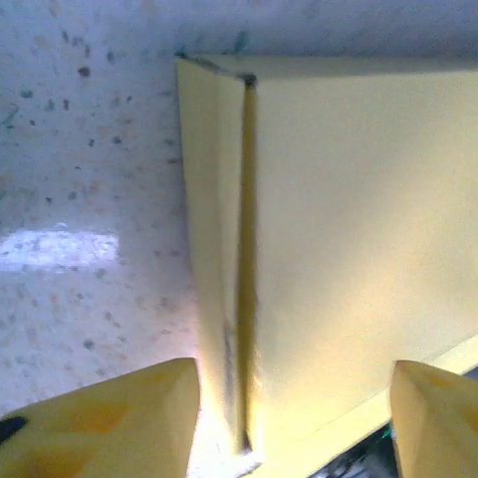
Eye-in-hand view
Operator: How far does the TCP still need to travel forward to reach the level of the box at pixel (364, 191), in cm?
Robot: 4.1
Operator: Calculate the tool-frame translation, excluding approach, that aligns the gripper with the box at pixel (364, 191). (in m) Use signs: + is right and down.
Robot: [0.020, -0.033]
